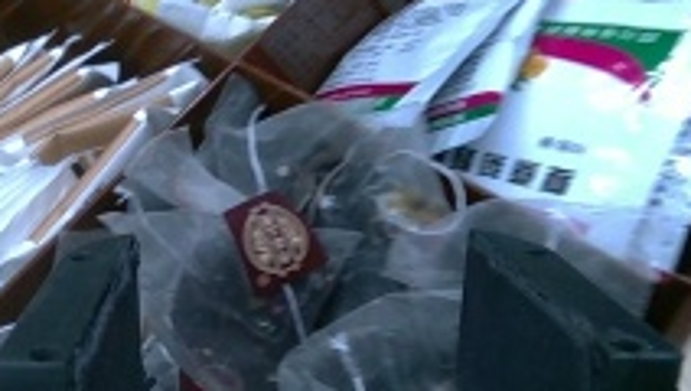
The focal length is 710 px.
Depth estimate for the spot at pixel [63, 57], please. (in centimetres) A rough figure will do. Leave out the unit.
23
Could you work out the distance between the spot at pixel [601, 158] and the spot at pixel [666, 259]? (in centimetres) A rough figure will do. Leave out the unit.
3
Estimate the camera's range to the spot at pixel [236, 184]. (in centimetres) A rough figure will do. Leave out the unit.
18
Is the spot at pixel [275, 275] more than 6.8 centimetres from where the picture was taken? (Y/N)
Y
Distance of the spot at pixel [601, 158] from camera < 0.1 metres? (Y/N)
N
